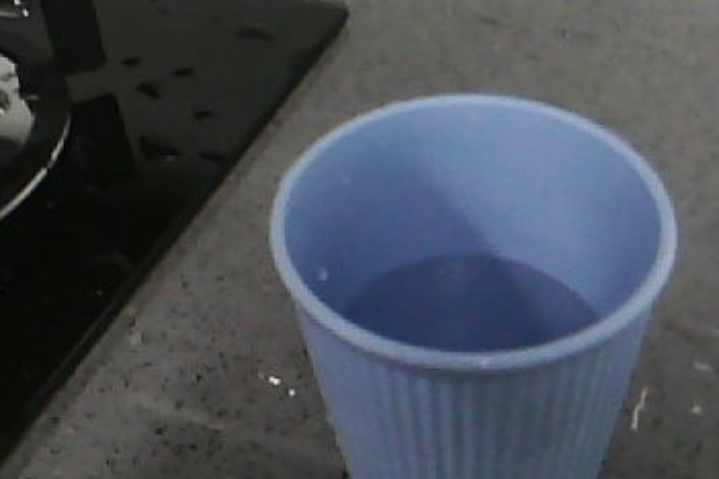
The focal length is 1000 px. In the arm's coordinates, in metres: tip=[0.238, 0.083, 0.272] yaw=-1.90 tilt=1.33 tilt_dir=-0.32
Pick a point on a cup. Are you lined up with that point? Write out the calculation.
Cup: pixel (474, 246)
Where the gripper would land if it went straight down: below the image
Offset right in the image ≈ 0.023 m
Offset up in the image ≈ 0.113 m
Image right, in the arm's axes = (cos(yaw), sin(yaw)) = (cos(-1.90), sin(-1.90)) = (-0.323, -0.946)
Image up, in the arm's axes = (-sin(yaw), cos(yaw)) = (0.946, -0.323)
Move = offset right × image right + offset up × image up = 0.023 × (-0.323, -0.946) + 0.113 × (0.946, -0.323) = (0.099, -0.058) m
New position = tip + move = (0.238, 0.083) + (0.099, -0.058) = (0.337, 0.025) m
Length of the move = √(0.099² + (-0.058)²) = 0.115 m
Lined up (within 0.02 m)? 0.115 ≥ 0.02, so no
